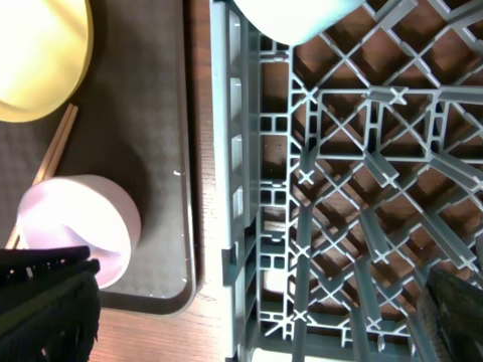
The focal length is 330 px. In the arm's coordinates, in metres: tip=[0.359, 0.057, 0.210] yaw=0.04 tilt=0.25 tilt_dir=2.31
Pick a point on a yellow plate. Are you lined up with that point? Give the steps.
Yellow plate: at (14, 43)
Going straight down, the gripper lands at: (293, 165)
Error right in the picture ≈ -0.277 m
Error up in the picture ≈ 0.109 m
Picture right, in the arm's axes = (cos(yaw), sin(yaw)) = (cos(0.04), sin(0.04)) = (0.999, 0.040)
Picture up, in the arm's axes = (-sin(yaw), cos(yaw)) = (-0.040, 0.999)
Move = error right * picture right + error up * picture up = -0.277 * (0.999, 0.040) + 0.109 * (-0.040, 0.999) = (-0.281, 0.098) m
New position = tip + move = (0.359, 0.057) + (-0.281, 0.098) = (0.078, 0.155) m
Length of the move = sqrt((-0.281)^2 + 0.098^2) = 0.298 m
Lined up (within 0.02 m)? 0.298 >= 0.02, so no
